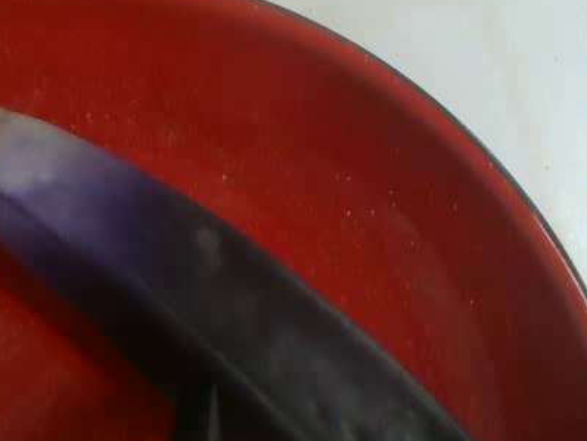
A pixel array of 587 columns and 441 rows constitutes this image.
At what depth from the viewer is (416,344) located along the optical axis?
0.829 feet

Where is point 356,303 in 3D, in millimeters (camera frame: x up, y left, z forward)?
(-23, -18, 253)

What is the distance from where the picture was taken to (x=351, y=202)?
26.3cm

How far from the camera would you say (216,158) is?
10.08 inches

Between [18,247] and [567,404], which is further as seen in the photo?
[567,404]

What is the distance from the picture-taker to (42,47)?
23.5 centimetres

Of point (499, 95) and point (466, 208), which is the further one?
point (499, 95)

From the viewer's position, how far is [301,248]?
0.25 metres

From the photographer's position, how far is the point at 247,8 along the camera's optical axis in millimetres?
248

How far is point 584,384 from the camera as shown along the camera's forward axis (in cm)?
23.8

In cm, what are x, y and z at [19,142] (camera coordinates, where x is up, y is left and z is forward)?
(1.9, 6.5, 21.0)

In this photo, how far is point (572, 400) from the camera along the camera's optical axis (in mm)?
238

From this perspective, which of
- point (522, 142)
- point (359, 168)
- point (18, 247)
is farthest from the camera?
point (522, 142)

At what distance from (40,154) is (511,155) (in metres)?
0.16

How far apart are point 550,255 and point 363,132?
62 millimetres

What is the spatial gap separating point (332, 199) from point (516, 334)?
0.06 meters

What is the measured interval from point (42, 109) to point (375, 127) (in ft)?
0.31

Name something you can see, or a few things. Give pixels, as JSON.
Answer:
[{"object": "eggplant", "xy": [142, 272]}]
